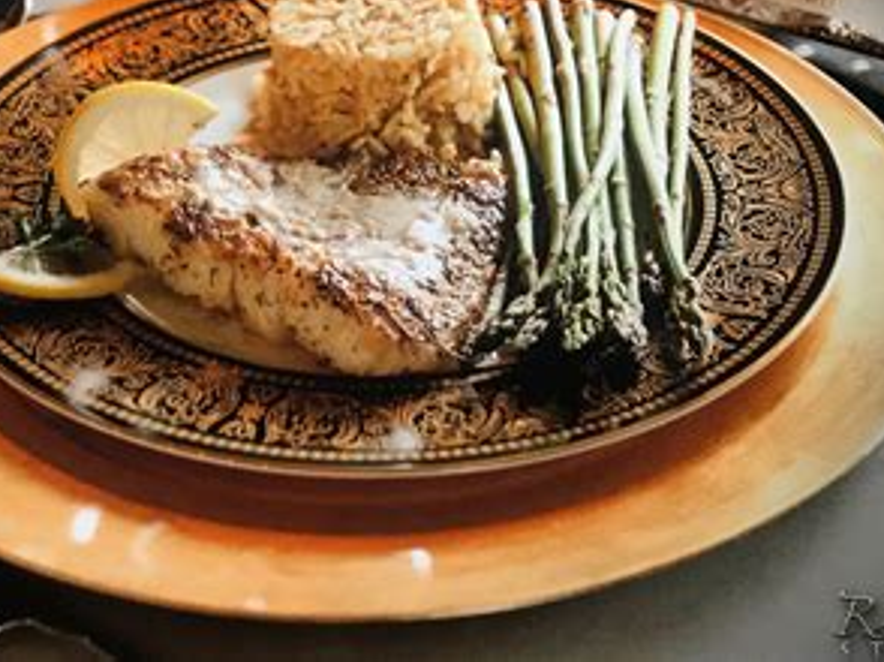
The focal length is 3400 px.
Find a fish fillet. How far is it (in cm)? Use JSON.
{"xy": [320, 248], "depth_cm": 95.9}
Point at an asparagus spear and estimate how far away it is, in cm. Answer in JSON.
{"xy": [666, 230], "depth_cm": 99.3}
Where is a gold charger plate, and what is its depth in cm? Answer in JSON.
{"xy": [338, 522], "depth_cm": 91.2}
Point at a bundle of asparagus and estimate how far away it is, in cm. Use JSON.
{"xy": [596, 179], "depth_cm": 101.3}
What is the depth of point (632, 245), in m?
0.991
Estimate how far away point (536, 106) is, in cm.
105.6
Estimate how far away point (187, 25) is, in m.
1.127
